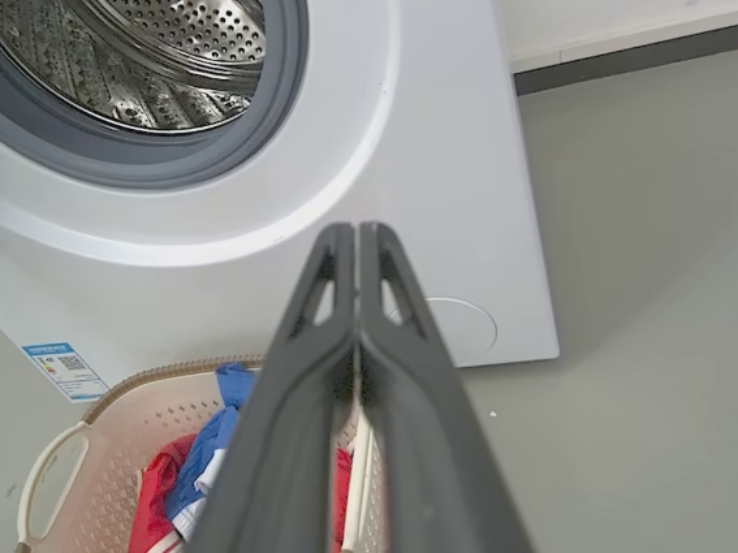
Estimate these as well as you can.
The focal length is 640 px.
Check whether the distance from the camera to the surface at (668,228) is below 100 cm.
Yep.
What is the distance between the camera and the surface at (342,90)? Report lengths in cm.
49.9 cm.
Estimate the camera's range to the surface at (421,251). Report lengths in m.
0.591 m.
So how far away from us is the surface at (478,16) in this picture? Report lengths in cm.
42.7 cm.
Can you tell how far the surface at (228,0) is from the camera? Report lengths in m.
0.827 m.
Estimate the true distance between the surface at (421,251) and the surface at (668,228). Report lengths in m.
0.396 m.
